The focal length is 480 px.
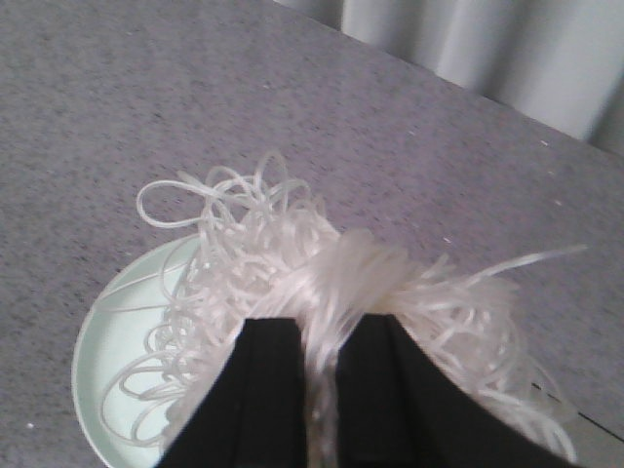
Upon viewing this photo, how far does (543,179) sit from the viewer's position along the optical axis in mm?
461

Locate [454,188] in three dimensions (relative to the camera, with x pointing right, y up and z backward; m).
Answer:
(0.136, 0.032, -0.449)

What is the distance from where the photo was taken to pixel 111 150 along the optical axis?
46.0 cm

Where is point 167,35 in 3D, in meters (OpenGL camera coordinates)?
(-0.169, 0.223, -0.576)

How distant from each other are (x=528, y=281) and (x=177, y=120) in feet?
1.180

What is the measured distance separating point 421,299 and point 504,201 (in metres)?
0.346

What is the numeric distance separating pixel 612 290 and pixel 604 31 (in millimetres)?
225

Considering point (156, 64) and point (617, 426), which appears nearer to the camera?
point (617, 426)

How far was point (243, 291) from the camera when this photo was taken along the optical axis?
148 mm

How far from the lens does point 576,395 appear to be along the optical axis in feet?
1.095

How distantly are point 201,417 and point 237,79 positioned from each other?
19.42 inches

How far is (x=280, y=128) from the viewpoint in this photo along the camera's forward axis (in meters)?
0.489

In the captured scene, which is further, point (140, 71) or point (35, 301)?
point (140, 71)

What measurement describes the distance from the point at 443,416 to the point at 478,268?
1.110ft

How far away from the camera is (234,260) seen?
0.509 feet

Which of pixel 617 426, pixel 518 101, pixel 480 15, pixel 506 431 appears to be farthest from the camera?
pixel 518 101

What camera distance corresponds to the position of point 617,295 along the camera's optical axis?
38.6 cm

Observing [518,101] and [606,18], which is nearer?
[606,18]

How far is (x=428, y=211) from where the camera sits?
1.416 feet

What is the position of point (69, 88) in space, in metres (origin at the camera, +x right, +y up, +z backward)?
(-0.253, 0.142, -0.512)

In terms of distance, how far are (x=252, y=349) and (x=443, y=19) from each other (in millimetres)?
507

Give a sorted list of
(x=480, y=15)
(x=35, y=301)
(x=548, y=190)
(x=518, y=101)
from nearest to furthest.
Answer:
1. (x=35, y=301)
2. (x=548, y=190)
3. (x=480, y=15)
4. (x=518, y=101)

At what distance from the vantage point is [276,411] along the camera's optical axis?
83 mm
